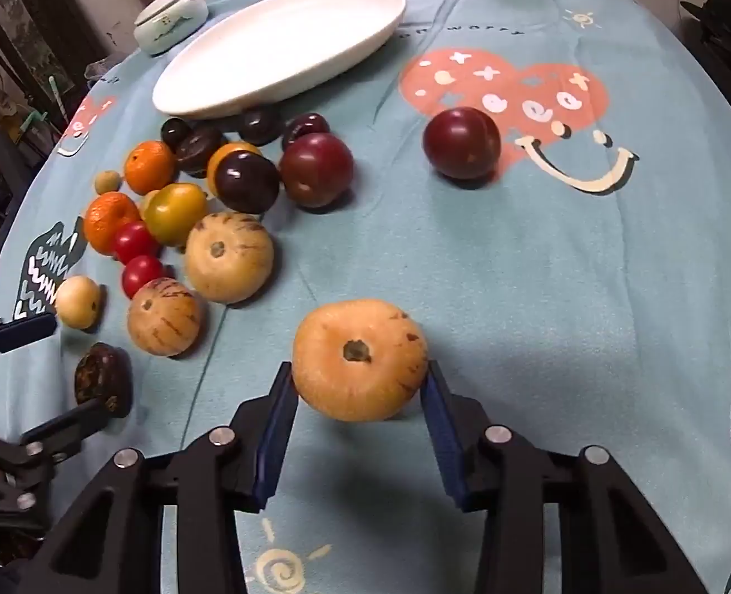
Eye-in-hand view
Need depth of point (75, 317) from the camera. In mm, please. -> Its depth is about 173 millimetres.
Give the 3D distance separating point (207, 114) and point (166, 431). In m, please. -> Best guess: 0.214 metres.
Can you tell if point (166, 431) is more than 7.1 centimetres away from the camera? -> Yes
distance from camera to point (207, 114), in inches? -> It's roughly 8.1 inches from the lens.
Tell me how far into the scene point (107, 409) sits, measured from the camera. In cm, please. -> It's 14.6 centimetres away.
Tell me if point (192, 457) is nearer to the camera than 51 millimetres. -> No
